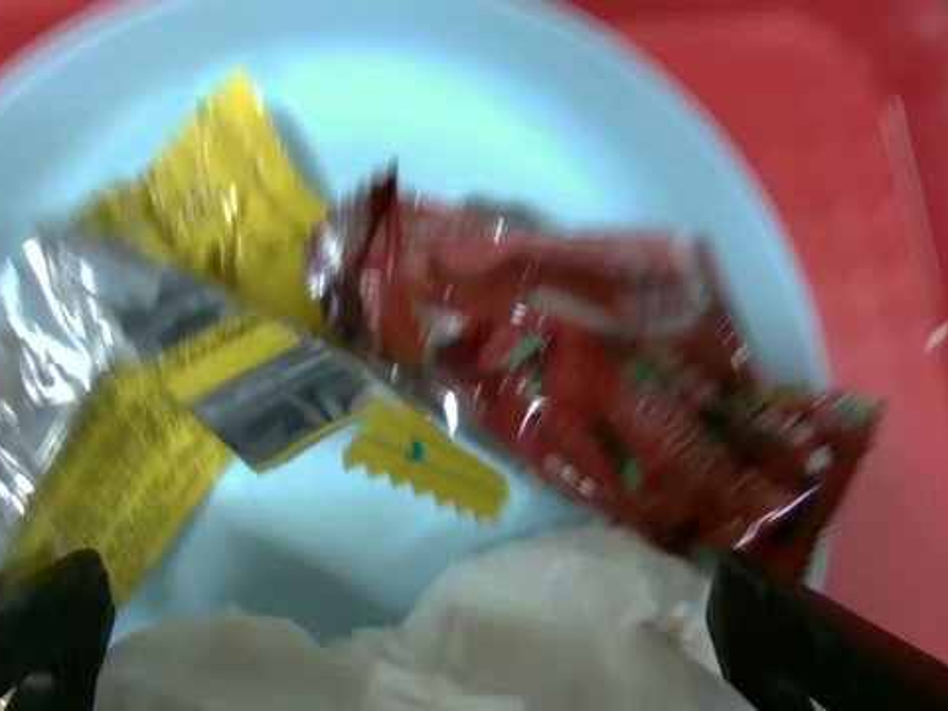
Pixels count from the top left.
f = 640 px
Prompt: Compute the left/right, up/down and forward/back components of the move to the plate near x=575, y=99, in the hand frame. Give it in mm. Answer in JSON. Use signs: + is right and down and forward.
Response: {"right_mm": 36, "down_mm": -61, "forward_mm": 80}

